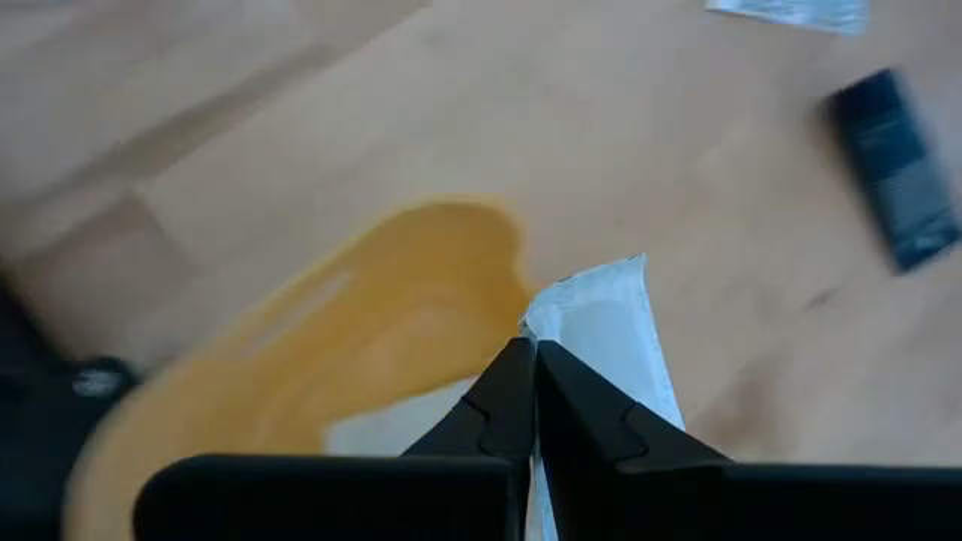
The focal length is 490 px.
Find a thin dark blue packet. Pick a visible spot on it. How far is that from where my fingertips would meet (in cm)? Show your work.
Where the fingertips would meet: at (530, 360), depth ≈ 11.0 cm
Thin dark blue packet: at (890, 157), depth ≈ 24.1 cm
Forward = object depth - fingertip depth = 24.1 - 11.0 = 13.1 cm
Right of the fingertips ≈ 19.3 cm
Down from the fingertips ≈ -7.8 cm
Total distance = √(forward² + right² + down²) = √(13.1² + 19.3² + (-7.8)²) = 24.6 cm
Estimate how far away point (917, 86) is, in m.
0.27
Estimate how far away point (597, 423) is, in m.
0.07
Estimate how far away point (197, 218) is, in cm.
20.8
